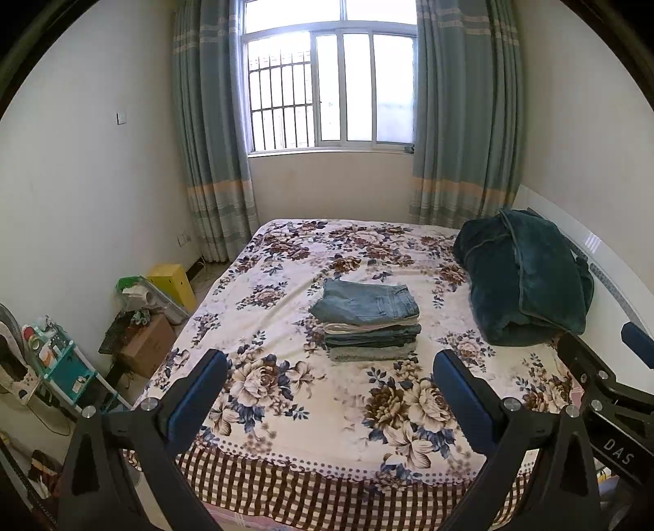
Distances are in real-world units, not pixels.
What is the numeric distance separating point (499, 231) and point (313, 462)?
4.161ft

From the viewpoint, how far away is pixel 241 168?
1.866 meters

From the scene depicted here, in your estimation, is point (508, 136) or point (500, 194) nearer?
point (508, 136)

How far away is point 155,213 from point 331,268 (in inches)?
61.99

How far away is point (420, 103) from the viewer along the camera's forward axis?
54.02 inches

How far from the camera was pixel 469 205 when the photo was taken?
173.1cm

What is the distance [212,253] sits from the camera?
2.342 meters

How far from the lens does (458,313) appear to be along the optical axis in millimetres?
1029

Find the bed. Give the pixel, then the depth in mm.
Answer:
(286, 409), 703 mm

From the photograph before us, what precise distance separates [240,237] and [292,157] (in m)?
0.877

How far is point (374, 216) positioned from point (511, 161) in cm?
129.4

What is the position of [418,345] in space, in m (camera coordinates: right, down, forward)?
(0.357, 0.270, 0.904)

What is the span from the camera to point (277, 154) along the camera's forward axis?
188.5cm

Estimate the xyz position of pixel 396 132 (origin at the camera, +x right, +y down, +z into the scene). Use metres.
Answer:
(0.564, -1.178, 1.744)

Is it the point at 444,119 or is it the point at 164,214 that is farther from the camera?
the point at 164,214

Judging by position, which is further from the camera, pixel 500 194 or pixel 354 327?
pixel 500 194

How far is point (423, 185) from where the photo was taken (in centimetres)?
171.1

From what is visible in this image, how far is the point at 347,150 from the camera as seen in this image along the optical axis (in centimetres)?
179.8

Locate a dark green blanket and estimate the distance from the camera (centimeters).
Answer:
(527, 278), 76.4 centimeters
